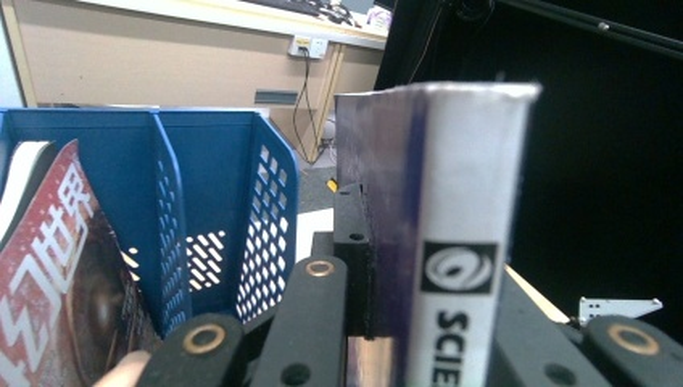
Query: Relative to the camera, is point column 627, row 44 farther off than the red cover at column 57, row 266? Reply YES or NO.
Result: YES
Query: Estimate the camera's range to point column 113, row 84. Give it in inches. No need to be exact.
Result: It's about 50 in away.
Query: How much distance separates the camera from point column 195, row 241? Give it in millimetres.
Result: 354 mm from the camera.
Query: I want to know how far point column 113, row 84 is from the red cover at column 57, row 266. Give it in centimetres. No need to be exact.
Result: About 134 cm, straight-line.
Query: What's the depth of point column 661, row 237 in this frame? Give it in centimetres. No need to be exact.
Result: Estimated at 103 cm.
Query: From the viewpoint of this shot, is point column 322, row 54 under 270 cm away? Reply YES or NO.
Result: YES
